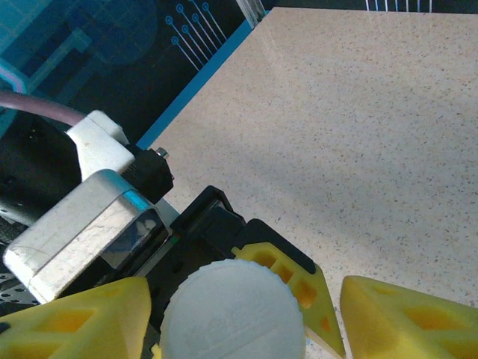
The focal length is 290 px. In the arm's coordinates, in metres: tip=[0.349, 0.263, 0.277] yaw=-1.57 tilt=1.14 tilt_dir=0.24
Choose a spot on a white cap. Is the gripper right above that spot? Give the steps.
White cap: pixel (233, 310)
Spot straight below the gripper: (244, 291)
Offset right in the picture ~ 0.002 m
Offset up in the picture ~ -0.008 m
Picture right, in the arm's axes = (cos(yaw), sin(yaw)) = (cos(-1.57), sin(-1.57)) = (0.001, -1.000)
Picture up, in the arm's axes = (-sin(yaw), cos(yaw)) = (1.000, 0.001)
Move = offset right * picture right + offset up * picture up = 0.002 * (0.001, -1.000) + (-0.008) * (1.000, 0.001) = (-0.008, -0.002) m
New position = tip + move = (0.349, 0.263) + (-0.008, -0.002) = (0.341, 0.261) m
Distance to move = sqrt((-0.008)**2 + (-0.002)**2) = 0.008 m
Lined up (within 0.02 m)? 0.008 < 0.02, so yes
